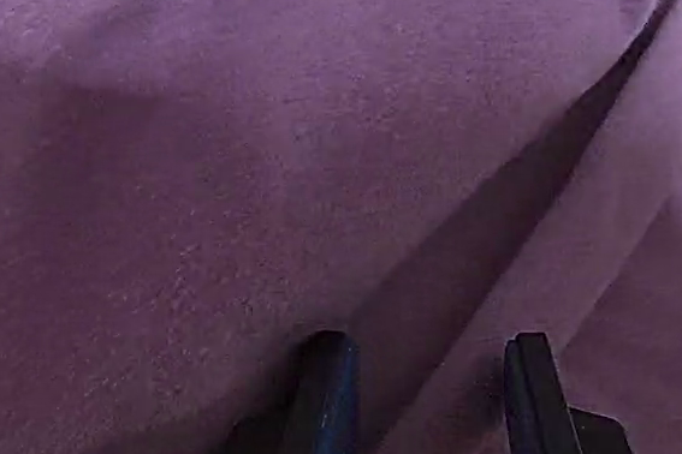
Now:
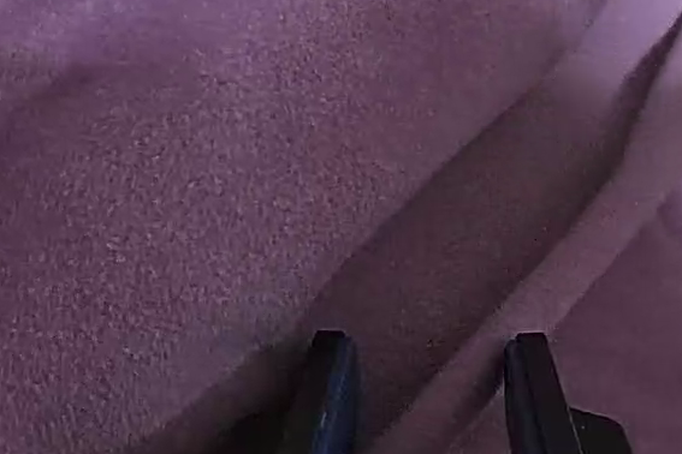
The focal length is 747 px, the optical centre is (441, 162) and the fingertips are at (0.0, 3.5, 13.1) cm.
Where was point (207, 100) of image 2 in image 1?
[272, 117]
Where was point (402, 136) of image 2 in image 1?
[452, 150]
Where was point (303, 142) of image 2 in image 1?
[360, 156]
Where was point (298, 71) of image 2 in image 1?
[356, 90]
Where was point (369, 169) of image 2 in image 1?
[421, 182]
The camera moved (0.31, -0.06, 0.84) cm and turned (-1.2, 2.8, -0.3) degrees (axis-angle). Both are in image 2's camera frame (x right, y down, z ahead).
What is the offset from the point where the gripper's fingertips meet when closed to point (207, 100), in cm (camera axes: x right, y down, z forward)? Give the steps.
Same point in image 1: (272, 117)
Lens distortion: too large to triangulate
Estimated depth ~ 11.5 cm
Right of the camera = (x - centre x) * depth / focal length = (207 - 441) * 11.5 / 747 = -3.6 cm
Down from the camera = (y - centre y) * depth / focal length = (100 - 162) * 11.5 / 747 = -1.0 cm
From the fingertips = (right, down, depth) - fingertips = (-3.6, -1.0, 11.5) - (0.0, 3.5, 13.1) = (-3.6, -4.5, -1.6) cm
Is that point where the fingertips would close? no
